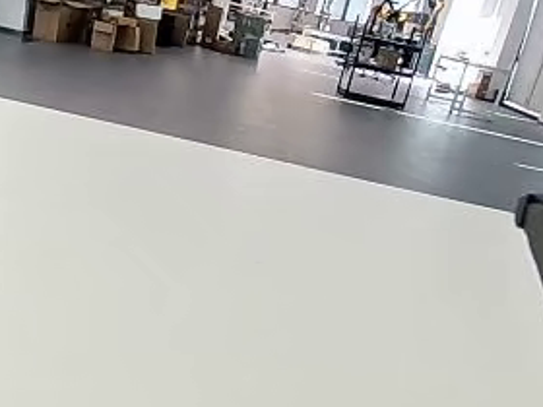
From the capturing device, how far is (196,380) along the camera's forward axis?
218 millimetres

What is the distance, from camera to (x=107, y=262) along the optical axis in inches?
11.06

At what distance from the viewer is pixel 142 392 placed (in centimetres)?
20.5

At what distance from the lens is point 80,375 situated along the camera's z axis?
0.204 metres

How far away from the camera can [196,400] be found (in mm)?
208

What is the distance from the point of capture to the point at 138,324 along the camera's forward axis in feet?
0.791
